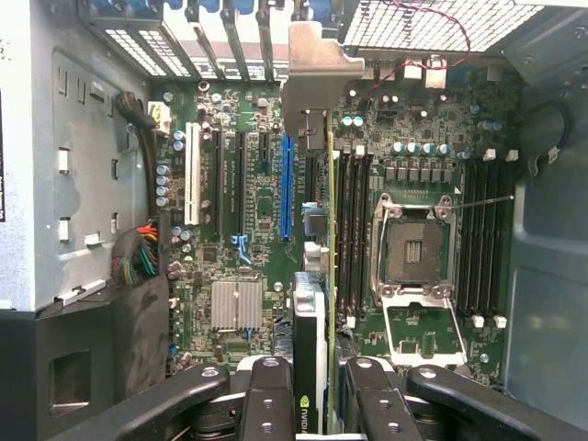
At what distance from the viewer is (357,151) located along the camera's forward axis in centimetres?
30.2

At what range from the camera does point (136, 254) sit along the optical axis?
0.887 feet

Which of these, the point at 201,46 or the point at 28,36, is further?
the point at 201,46

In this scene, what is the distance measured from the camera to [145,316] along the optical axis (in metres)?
0.253

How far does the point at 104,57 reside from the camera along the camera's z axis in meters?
0.236

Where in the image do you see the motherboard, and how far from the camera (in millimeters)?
[239, 239], 313 millimeters

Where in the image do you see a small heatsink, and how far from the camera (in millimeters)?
(237,303), 323 millimeters

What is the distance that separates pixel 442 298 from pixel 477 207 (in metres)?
0.088

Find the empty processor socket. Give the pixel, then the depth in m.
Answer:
(411, 248), 0.326 m

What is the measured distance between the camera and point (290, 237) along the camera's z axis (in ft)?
1.056

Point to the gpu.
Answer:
(310,317)

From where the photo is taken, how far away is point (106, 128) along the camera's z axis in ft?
0.799

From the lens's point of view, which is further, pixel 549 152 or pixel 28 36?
pixel 549 152

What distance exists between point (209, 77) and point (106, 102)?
0.315 feet

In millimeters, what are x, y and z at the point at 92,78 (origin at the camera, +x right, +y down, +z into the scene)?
(-126, -92, 224)

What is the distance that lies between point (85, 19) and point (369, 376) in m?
0.239

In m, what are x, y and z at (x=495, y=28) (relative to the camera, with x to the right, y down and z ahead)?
(0.137, -0.133, 0.242)

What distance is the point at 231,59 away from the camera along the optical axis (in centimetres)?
26.4

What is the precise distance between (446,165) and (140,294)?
10.75 inches

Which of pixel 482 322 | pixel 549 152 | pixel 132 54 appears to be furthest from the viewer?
pixel 482 322

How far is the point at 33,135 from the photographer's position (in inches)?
6.85
